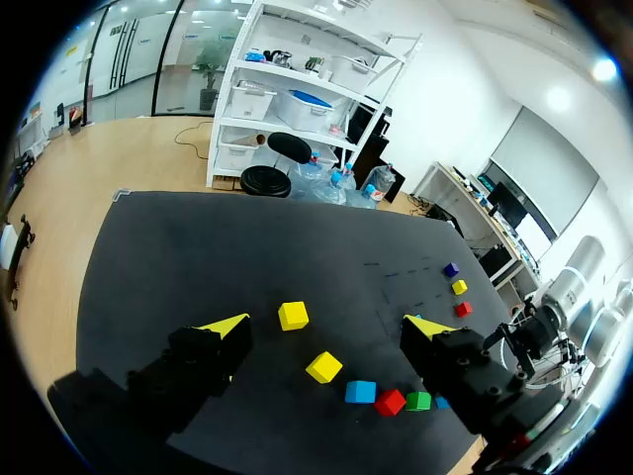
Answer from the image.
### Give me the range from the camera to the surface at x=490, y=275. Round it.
roughly 1.9 m

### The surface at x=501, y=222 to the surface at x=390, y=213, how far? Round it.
roughly 2.7 m

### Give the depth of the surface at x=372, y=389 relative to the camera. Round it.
roughly 0.2 m

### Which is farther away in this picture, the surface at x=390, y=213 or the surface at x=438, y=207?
the surface at x=438, y=207

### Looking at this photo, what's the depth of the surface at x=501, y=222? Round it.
roughly 2.1 m

